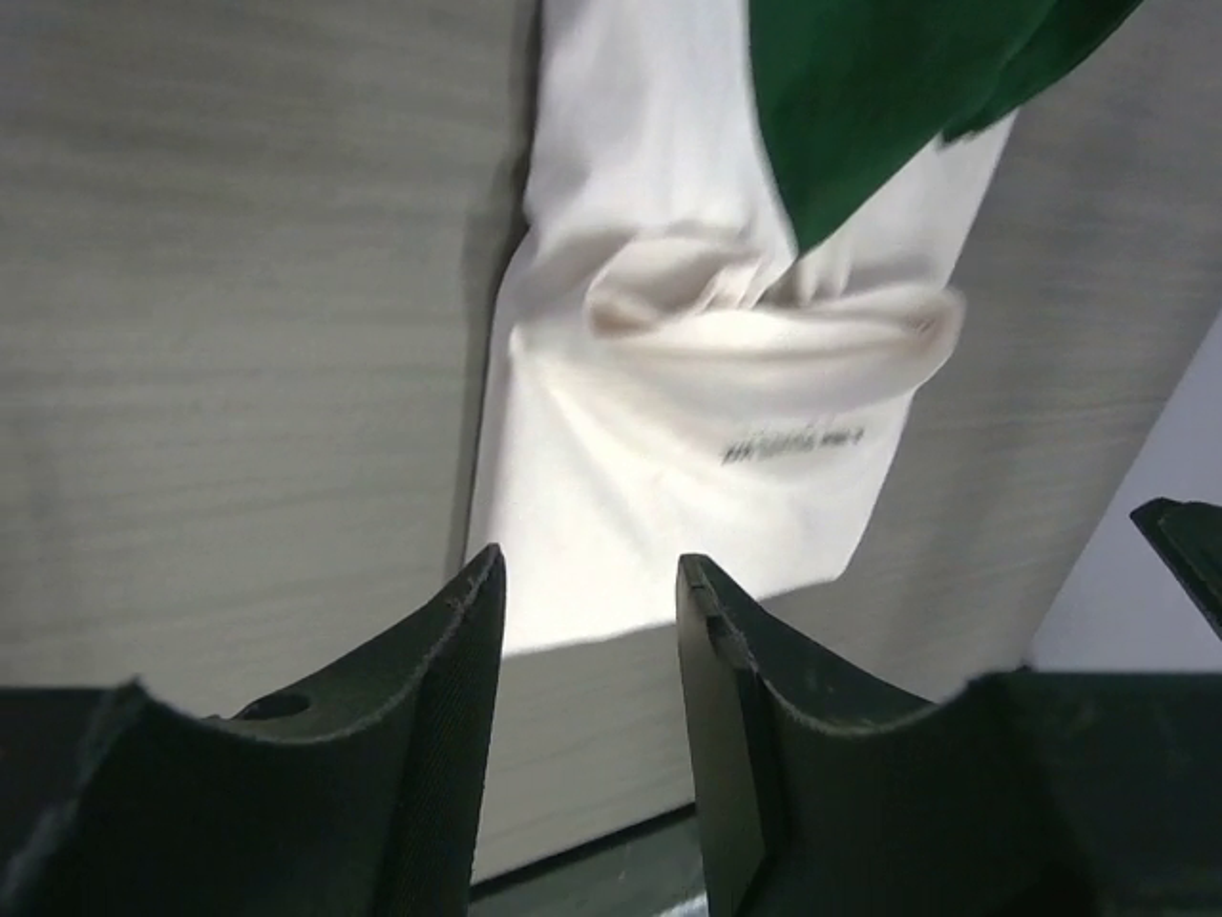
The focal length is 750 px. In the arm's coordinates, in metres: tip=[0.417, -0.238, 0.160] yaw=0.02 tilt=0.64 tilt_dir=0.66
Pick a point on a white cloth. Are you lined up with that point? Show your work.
White cloth: at (701, 400)
Spot straight below the gripper: (385, 340)
Error right in the image ≈ 0.123 m
Error up in the image ≈ -0.043 m
Image right, in the arm's axes = (cos(yaw), sin(yaw)) = (cos(0.02), sin(0.02)) = (1.000, 0.020)
Image up, in the arm's axes = (-sin(yaw), cos(yaw)) = (-0.020, 1.000)
Move = error right × image right + error up × image up = 0.123 × (1.000, 0.020) + (-0.043) × (-0.020, 1.000) = (0.124, -0.041) m
New position = tip + move = (0.417, -0.238) + (0.124, -0.041) = (0.541, -0.279) m
Distance to move = √(0.124² + (-0.041)²) = 0.131 m
Lined up (within 0.02 m)? 0.131 ≥ 0.02, so no
